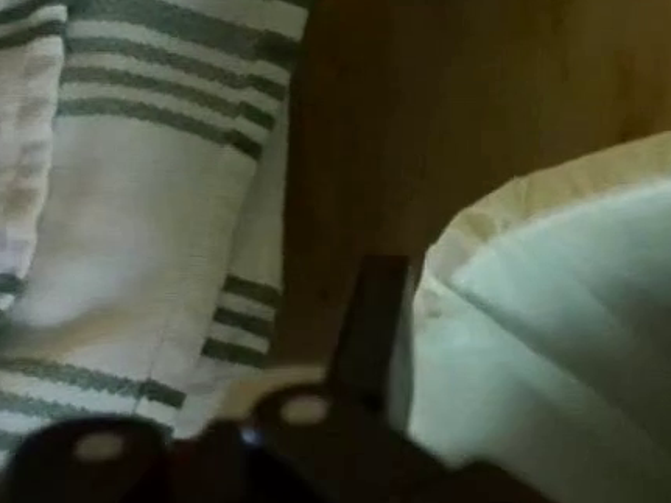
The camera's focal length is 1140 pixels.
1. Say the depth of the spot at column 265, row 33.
I'd say 414 mm.
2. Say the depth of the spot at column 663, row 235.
I'd say 239 mm.
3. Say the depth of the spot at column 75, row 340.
I'd say 381 mm.
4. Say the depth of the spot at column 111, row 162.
I'd say 396 mm.
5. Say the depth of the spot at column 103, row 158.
I'd say 397 mm.
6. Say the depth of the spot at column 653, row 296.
I'd say 260 mm.
